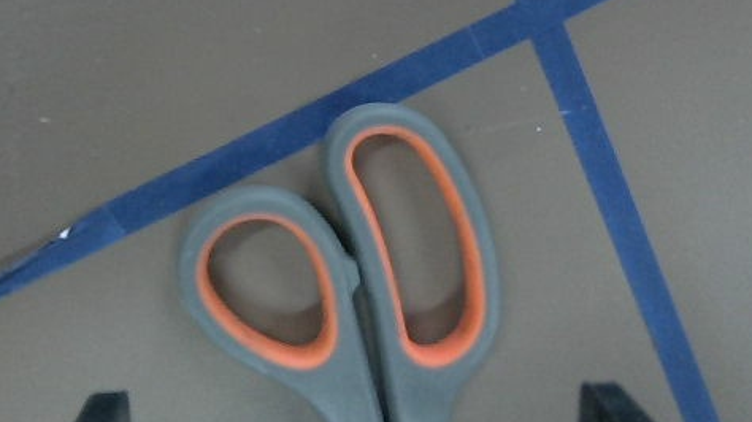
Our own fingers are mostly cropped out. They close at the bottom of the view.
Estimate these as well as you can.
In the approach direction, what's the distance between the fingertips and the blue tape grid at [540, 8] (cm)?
4.0
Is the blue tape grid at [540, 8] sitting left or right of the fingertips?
right
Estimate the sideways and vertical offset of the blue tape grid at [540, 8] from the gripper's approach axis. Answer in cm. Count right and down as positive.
5.1, -8.8
